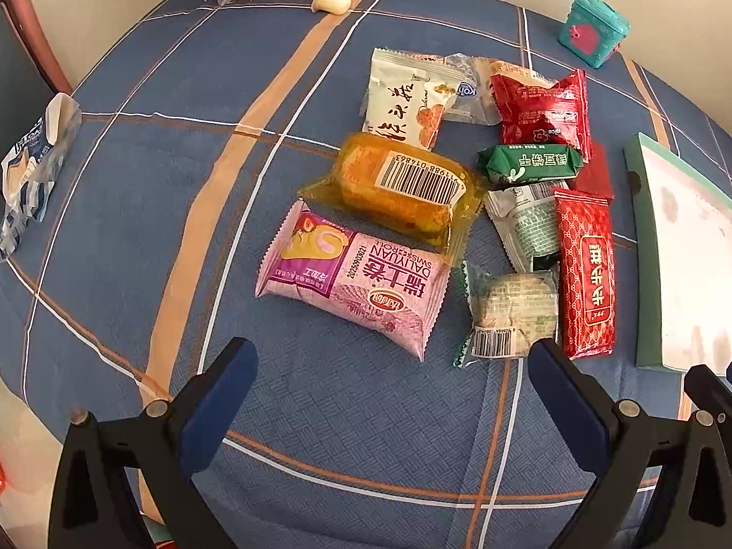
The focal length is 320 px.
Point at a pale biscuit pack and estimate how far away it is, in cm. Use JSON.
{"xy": [512, 310], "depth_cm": 16.9}
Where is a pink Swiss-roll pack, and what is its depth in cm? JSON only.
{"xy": [353, 284], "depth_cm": 15.8}
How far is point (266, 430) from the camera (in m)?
0.15
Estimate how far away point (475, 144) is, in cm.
24.7
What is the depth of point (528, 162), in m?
0.20
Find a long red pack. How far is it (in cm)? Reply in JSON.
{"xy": [584, 271], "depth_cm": 17.9}
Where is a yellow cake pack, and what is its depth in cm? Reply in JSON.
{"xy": [392, 193], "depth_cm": 17.4}
